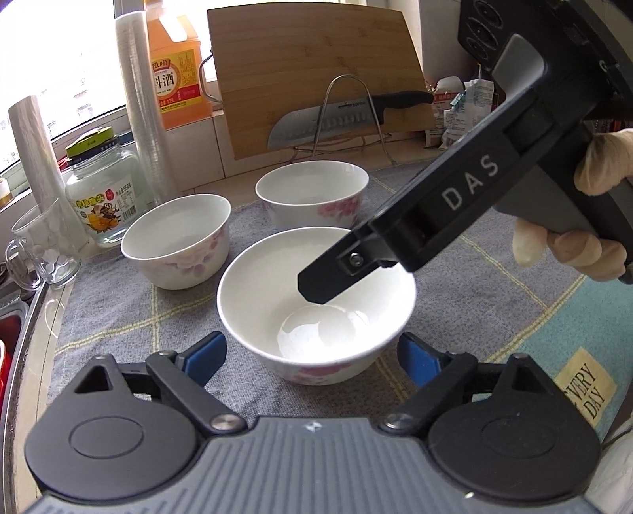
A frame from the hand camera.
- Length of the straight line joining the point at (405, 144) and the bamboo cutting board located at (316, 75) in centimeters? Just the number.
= 24.7
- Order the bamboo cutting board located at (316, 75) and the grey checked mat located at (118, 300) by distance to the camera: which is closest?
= grey checked mat
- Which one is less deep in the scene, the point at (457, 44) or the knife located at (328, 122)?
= knife located at (328, 122)
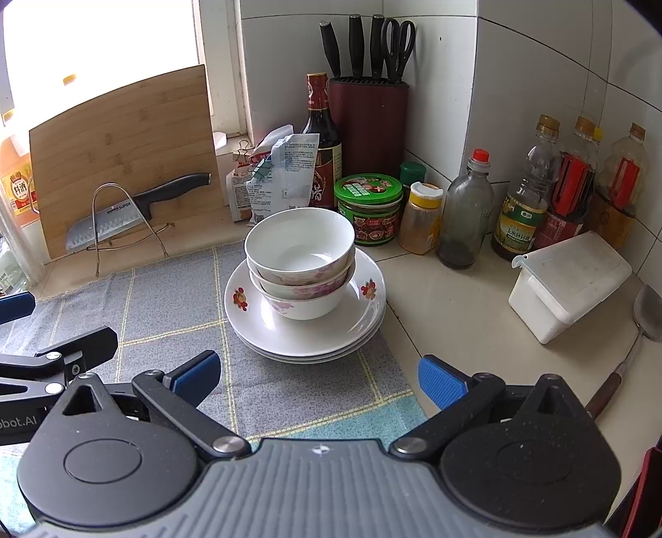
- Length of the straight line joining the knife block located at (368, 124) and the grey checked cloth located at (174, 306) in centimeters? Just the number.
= 39.5
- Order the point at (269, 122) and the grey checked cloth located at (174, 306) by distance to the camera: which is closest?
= grey checked cloth located at (174, 306)
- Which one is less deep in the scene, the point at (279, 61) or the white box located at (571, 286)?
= white box located at (571, 286)
